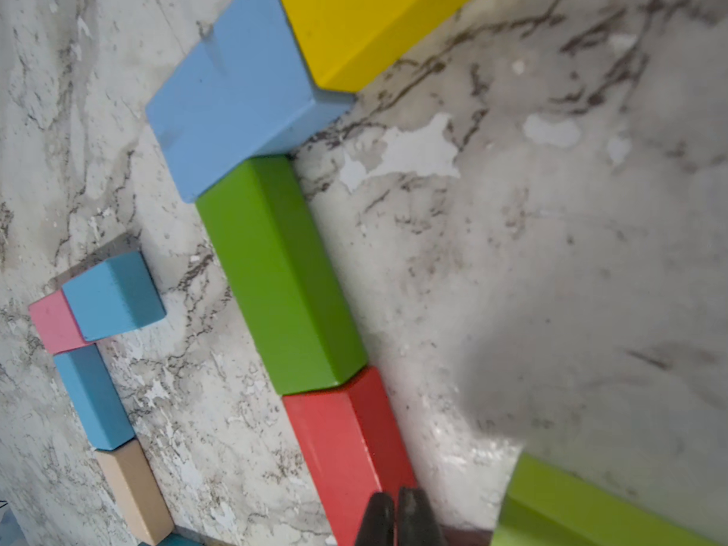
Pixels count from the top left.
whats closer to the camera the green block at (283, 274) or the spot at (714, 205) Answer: The spot at (714, 205)
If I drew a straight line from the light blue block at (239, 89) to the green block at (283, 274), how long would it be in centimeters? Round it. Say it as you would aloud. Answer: Four centimetres
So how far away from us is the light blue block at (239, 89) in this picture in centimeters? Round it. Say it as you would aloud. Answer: Ten centimetres
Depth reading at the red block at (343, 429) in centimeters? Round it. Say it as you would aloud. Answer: Eleven centimetres
